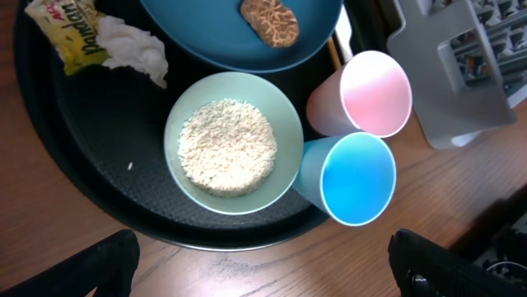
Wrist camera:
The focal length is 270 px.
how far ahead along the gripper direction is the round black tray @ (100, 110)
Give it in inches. That'd be 5.9 inches.
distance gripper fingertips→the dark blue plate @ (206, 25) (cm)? About 23.7 centimeters.
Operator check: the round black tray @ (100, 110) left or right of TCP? Left, I think.
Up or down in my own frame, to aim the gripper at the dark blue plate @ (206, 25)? You'd move up.
